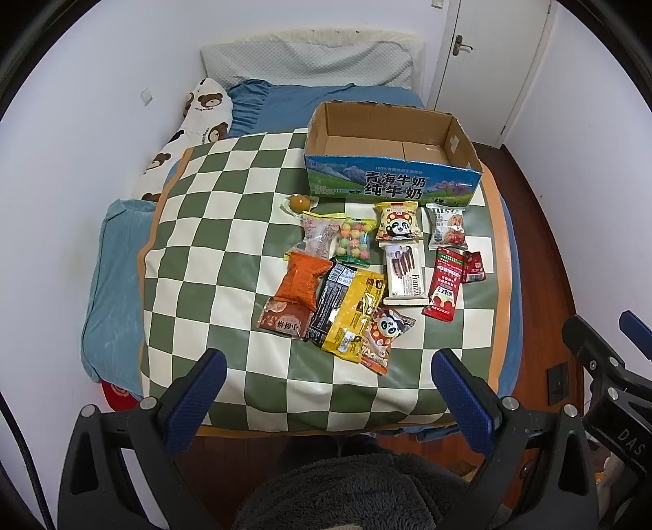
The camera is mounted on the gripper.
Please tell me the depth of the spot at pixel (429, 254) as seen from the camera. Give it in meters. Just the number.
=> 0.410
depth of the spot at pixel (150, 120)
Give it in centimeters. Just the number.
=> 84.0
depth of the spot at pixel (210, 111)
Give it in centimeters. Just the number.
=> 107.2
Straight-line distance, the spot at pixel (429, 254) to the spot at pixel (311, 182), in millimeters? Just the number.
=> 244
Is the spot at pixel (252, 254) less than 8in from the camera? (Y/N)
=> N
